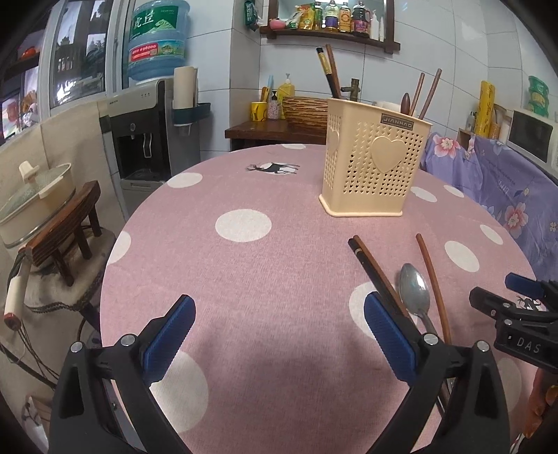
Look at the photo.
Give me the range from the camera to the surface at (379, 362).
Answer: Roughly 0.13 meters from the viewpoint.
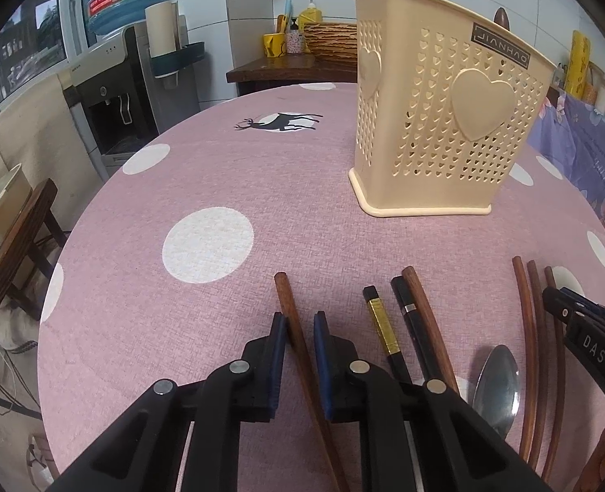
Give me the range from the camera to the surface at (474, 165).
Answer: Roughly 0.14 meters from the viewpoint.
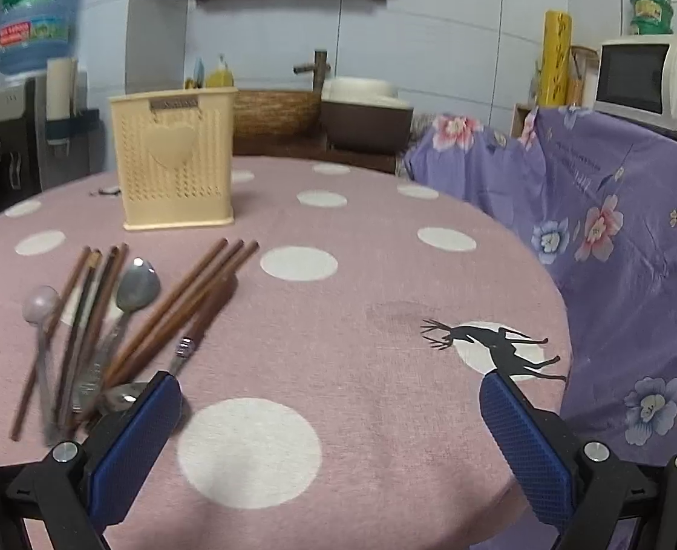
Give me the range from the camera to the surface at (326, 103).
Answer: Roughly 0.85 meters from the viewpoint.
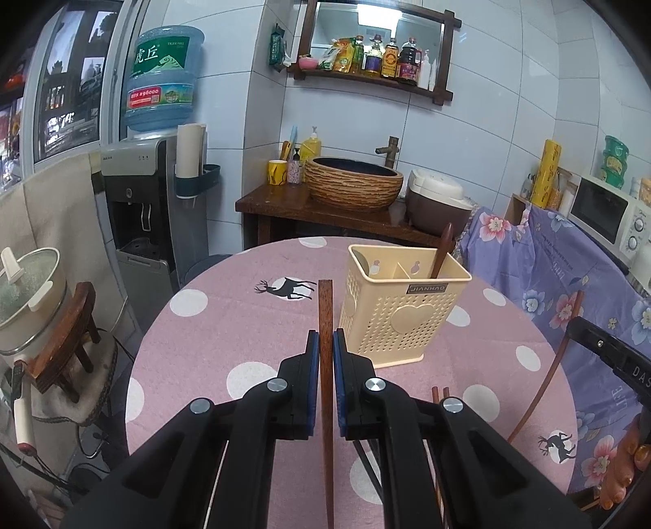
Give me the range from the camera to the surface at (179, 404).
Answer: Roughly 0.23 meters from the viewpoint.
